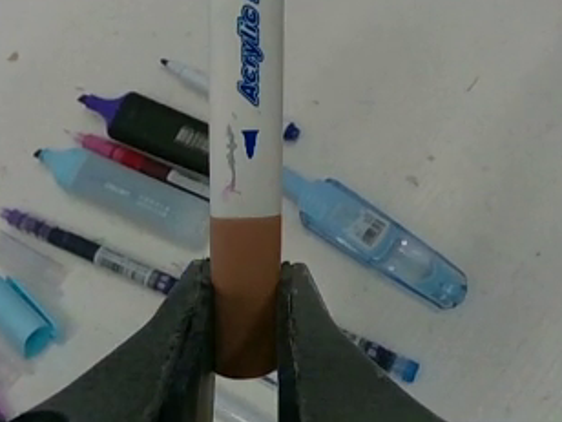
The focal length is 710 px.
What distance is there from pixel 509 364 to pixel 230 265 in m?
0.228

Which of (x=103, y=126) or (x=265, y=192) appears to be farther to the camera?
(x=103, y=126)

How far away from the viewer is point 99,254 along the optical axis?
0.343m

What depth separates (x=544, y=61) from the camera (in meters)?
0.364

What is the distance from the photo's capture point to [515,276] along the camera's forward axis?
0.328 meters

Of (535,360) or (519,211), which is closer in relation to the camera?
(535,360)

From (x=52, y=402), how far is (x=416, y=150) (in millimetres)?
291

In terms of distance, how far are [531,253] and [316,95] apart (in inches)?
5.23

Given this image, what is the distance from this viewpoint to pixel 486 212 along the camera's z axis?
340 millimetres

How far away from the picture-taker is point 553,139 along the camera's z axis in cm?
34.9

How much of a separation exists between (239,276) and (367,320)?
21.3 cm

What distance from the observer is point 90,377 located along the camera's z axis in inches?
3.58

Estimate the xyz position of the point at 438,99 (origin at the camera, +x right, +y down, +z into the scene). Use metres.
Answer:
(0.082, -0.058, 0.362)

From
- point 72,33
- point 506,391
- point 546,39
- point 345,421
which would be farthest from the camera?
point 72,33

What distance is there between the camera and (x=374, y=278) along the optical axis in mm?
334

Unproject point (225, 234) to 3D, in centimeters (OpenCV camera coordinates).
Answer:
(-0.9, 0.4, 12.3)

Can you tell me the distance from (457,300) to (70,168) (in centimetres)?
19.7

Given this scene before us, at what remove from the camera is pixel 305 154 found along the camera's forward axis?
1.180 ft

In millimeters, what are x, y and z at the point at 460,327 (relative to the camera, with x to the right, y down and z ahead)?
(81, 52, 323)

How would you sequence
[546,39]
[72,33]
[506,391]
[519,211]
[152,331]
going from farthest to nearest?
[72,33]
[546,39]
[519,211]
[506,391]
[152,331]

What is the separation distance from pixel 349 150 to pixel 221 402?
0.441 feet

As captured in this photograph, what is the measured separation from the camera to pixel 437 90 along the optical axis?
1.196 ft

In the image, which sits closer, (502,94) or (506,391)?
(506,391)
